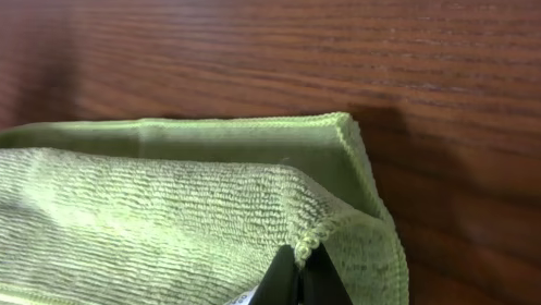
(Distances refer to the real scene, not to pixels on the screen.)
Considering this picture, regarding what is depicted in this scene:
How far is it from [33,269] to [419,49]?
217 millimetres

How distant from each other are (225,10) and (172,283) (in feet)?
0.50

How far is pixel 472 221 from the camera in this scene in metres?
0.12

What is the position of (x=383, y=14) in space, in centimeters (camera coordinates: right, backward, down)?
(5.2, -15.7, -6.4)

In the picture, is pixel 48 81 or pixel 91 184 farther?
pixel 48 81

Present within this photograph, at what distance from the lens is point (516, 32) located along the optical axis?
12.7cm

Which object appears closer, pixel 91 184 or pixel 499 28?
pixel 499 28

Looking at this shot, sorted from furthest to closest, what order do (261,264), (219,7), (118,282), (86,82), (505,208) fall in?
(86,82) > (219,7) > (118,282) > (261,264) > (505,208)

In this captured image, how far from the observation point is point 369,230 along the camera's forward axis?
12.1 centimetres

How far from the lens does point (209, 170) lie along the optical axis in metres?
0.15

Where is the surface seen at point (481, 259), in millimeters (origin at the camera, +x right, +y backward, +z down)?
(72, -115, 36)

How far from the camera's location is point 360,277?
124 mm

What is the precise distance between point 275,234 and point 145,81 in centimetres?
14.8

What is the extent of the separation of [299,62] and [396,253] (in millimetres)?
99

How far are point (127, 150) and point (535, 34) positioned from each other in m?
0.21

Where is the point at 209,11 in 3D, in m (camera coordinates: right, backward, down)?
(-0.037, -0.217, -0.086)

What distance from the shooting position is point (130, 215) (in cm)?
16.7

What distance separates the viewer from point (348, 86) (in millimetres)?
157

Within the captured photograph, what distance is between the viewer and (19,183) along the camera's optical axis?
0.20 meters

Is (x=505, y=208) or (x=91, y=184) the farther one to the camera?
(x=91, y=184)

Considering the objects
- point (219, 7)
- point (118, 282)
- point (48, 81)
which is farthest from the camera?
point (48, 81)

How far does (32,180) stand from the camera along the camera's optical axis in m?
0.20

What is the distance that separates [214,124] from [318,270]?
0.402 feet
